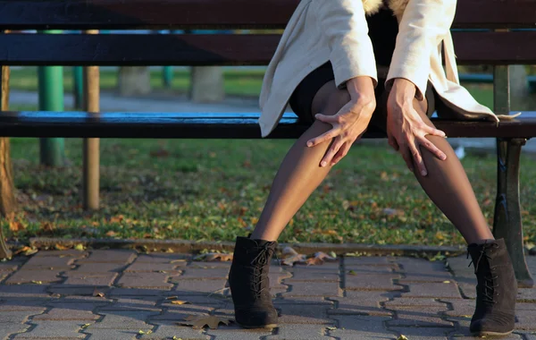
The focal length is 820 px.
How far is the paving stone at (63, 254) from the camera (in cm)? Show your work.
Endpoints: (34, 254), (88, 254)
True span ≈ 24.2 cm
Span in the image = 88 - 34 = 54 px
Depth = focal length · true span / span in the image = 820 · 24.2 / 54 = 367.5 cm
